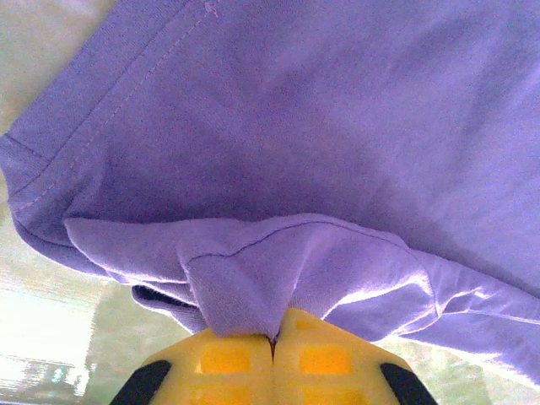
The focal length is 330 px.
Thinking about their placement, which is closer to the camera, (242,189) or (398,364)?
(398,364)

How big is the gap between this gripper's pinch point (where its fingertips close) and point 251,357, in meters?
0.026

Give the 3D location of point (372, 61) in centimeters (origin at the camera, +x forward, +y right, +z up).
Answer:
(11.3, 3.5, 4.8)

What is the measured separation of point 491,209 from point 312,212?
0.094 meters

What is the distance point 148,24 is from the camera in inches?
3.99

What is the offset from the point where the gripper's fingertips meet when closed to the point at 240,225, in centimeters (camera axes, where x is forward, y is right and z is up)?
(2.8, -1.2, 2.1)

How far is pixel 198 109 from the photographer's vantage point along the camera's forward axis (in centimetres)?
11.8

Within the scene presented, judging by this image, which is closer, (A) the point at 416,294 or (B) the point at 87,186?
(B) the point at 87,186

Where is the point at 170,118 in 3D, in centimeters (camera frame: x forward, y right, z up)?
(11.9, -3.6, 3.0)

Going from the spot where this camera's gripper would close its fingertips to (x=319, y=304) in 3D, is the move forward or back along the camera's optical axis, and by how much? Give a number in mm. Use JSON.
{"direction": "forward", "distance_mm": 30}

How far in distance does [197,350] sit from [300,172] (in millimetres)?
87

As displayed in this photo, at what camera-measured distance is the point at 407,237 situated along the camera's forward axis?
0.169 metres

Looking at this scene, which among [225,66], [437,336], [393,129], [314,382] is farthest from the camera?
[437,336]

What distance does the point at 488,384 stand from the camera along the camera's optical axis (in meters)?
0.321

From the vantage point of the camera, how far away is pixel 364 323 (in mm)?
187

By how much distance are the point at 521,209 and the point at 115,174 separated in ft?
0.632

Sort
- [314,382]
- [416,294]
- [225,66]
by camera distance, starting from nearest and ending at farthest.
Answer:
[314,382] → [225,66] → [416,294]

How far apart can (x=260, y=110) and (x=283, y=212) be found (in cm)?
4.8

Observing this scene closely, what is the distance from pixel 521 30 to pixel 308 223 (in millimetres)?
99

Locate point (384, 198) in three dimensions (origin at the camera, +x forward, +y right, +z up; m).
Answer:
(0.153, 0.053, 0.002)

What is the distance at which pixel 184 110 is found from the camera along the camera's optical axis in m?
0.118

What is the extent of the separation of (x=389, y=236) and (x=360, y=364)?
0.099 meters

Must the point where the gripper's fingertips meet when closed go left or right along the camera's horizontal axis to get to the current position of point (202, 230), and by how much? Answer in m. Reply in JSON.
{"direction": "left", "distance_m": 0.025}

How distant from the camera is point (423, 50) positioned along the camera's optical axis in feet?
0.369

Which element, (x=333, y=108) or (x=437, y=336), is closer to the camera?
(x=333, y=108)

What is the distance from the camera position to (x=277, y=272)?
0.103 m

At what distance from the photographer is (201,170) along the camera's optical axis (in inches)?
5.22
